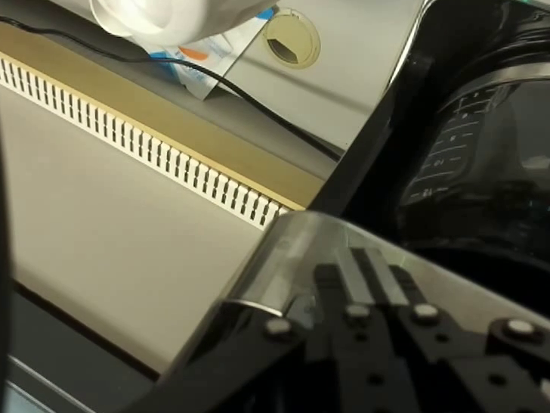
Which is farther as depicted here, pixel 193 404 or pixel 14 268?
pixel 14 268

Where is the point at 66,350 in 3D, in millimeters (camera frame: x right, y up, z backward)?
(-197, -136, -513)

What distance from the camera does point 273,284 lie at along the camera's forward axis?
7.25 inches

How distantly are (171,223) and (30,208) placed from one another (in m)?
0.158

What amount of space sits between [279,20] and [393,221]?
0.394m

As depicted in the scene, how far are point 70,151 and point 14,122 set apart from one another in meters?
0.088

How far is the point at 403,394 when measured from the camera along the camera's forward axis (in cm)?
9.4

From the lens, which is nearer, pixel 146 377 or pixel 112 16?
pixel 112 16

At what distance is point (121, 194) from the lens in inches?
24.83

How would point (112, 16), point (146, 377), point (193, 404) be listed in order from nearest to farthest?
point (193, 404), point (112, 16), point (146, 377)

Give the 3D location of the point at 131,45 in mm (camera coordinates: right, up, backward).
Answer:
(-186, 208, -724)

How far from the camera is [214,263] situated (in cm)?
59.0

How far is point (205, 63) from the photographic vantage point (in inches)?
27.09

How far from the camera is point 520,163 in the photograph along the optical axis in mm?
256

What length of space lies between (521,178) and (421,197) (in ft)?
0.142

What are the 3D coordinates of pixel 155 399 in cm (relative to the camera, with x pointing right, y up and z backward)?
(-2.1, -3.4, -9.6)

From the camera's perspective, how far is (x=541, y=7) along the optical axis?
0.966 ft

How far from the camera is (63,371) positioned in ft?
1.635

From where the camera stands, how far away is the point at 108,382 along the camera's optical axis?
49.9 centimetres

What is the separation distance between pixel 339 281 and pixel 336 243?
3.9 centimetres

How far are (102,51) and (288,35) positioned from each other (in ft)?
0.763

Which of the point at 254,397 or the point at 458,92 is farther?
the point at 458,92

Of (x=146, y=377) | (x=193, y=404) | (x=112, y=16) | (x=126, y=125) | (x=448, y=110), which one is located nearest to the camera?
(x=193, y=404)
